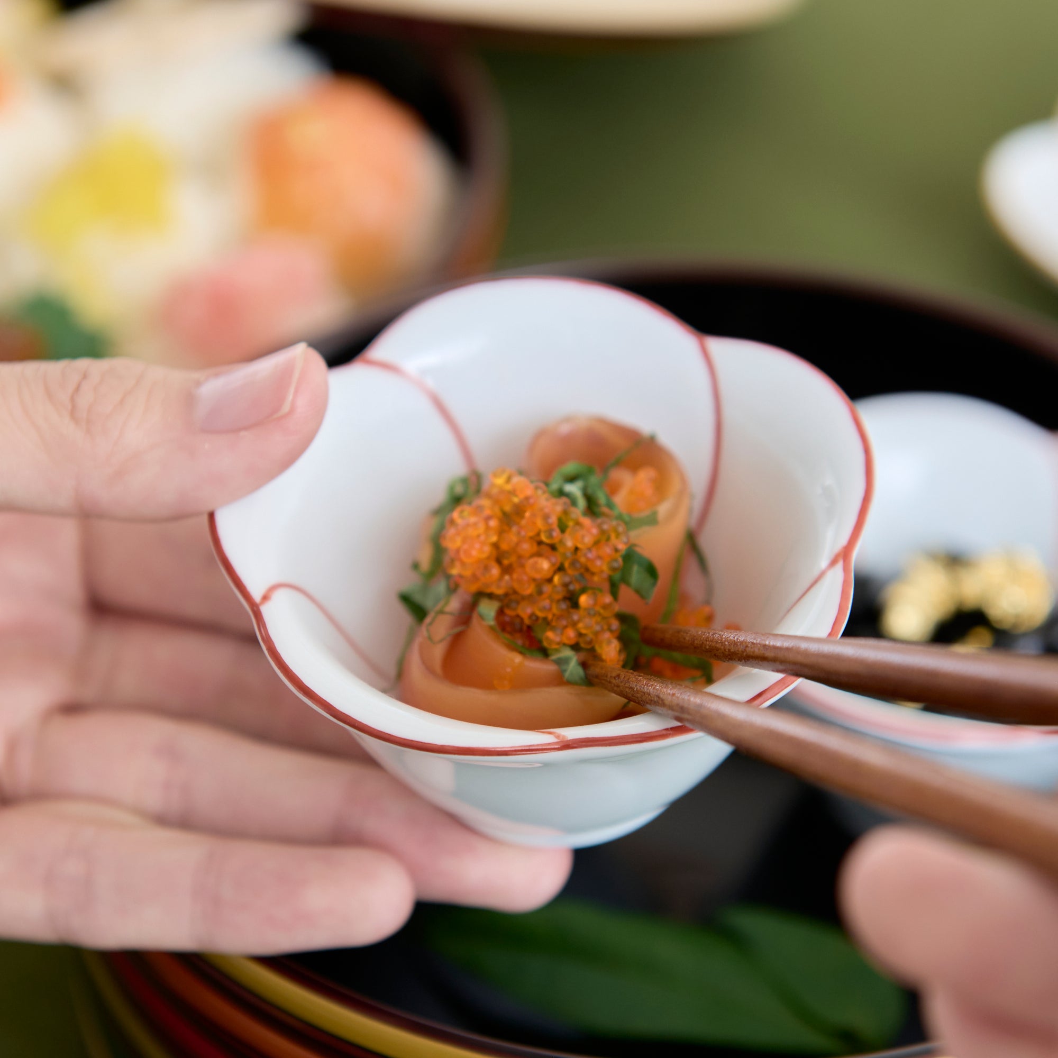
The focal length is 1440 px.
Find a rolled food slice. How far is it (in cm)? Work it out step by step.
Location: (626, 490)
Opposite edges: (575, 416), (677, 566)
Size in the image = √((677 − 575)² + (566 − 416)²) = 181 px
True size ≈ 2.3 cm
Distance = focal length × true size ÷ size in the image = 1440 × 2.3 ÷ 181 = 18.3 cm
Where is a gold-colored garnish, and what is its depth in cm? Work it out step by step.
Location: (919, 599)
Opposite edges: (891, 638), (950, 558)
Size in the image = √((950 − 891)² + (638 − 558)²) = 99 px
True size ≈ 1.6 cm
Distance = focal length × true size ÷ size in the image = 1440 × 1.6 ÷ 99 = 23.3 cm
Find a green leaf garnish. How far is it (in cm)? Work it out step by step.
Location: (595, 492)
Opposite edges: (555, 471), (656, 523)
Size in the image = √((656 − 555)² + (523 − 471)²) = 114 px
True size ≈ 1.4 cm
Distance = focal length × true size ÷ size in the image = 1440 × 1.4 ÷ 114 = 17.7 cm
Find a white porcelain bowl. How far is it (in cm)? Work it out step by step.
Location: (488, 421)
Opposite edges: (260, 627), (858, 421)
Size in the image = √((858 − 260)² + (627 − 421)²) = 632 px
True size ≈ 8.0 cm
Distance = focal length × true size ÷ size in the image = 1440 × 8.0 ÷ 632 = 18.2 cm
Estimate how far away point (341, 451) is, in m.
0.184
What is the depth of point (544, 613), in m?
0.167
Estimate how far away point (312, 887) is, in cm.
17.6
